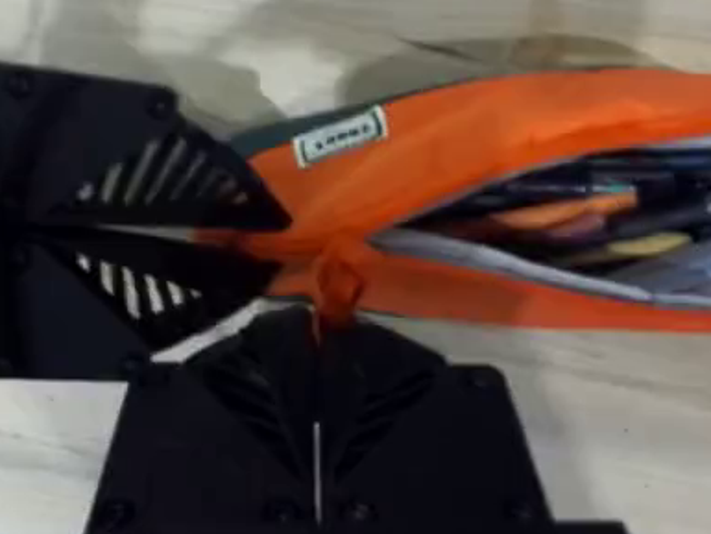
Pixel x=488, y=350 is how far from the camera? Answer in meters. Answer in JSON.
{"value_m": 0.333}
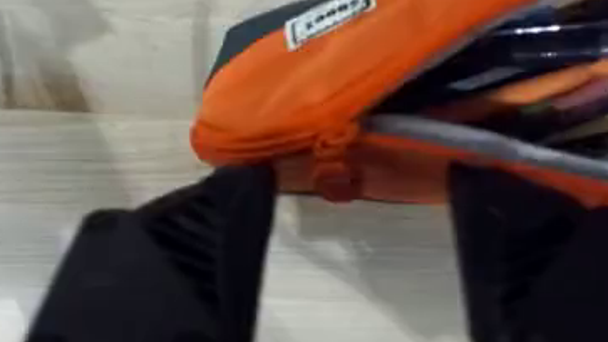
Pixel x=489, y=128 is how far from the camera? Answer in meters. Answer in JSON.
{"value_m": 0.235}
